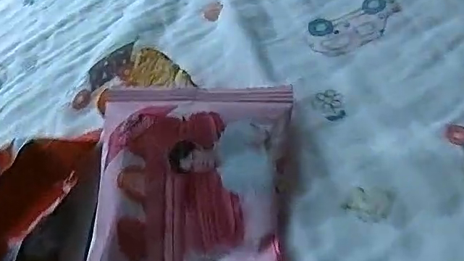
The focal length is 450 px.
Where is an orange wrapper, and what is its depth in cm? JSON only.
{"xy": [13, 209], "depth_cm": 18.2}
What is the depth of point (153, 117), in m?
0.177
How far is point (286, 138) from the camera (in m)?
0.168
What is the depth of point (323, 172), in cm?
16.5
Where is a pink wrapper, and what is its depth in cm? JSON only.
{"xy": [190, 252], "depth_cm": 15.7}
